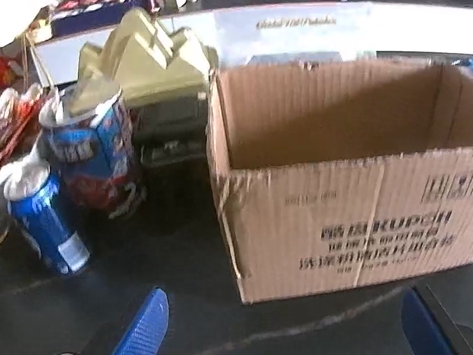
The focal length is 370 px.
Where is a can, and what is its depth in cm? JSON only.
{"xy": [39, 206], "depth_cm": 27.1}
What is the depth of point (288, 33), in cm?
43.0
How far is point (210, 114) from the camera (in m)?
0.258
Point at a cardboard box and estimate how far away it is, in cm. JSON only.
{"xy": [366, 171], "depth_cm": 21.6}
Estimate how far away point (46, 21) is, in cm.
112.4
